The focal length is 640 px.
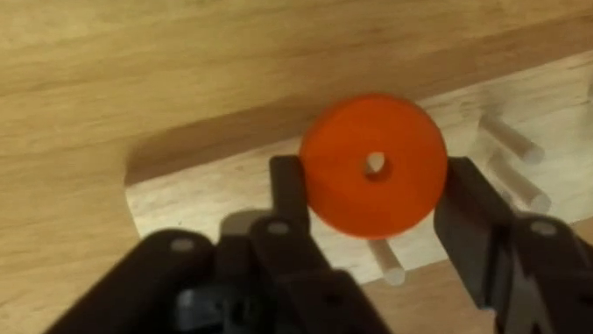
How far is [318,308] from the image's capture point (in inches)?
3.81

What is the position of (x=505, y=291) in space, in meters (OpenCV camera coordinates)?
(0.041, 0.025, 0.133)

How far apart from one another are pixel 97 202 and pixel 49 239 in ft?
0.064

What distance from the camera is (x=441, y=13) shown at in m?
0.188

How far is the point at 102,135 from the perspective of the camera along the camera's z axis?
0.186m

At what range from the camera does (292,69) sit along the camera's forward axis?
187 millimetres

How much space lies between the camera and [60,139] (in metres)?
0.185

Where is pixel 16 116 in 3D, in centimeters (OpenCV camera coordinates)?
(-8.1, -1.5, 18.0)

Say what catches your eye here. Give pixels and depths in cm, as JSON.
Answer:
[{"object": "pegged wooden stand", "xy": [567, 148], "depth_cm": 19.9}, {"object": "red-orange disk", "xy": [375, 202], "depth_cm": 15.6}]

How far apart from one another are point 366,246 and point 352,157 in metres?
0.047

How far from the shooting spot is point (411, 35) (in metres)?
0.189

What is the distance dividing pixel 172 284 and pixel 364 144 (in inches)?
2.50

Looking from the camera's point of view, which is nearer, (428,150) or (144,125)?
(428,150)

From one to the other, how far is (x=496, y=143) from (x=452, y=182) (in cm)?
3.7

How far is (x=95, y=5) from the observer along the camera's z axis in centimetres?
17.2

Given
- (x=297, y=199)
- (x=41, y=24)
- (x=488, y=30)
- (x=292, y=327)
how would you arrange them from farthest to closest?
(x=488, y=30)
(x=41, y=24)
(x=297, y=199)
(x=292, y=327)

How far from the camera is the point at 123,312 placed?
100 mm

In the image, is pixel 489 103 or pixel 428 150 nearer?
pixel 428 150
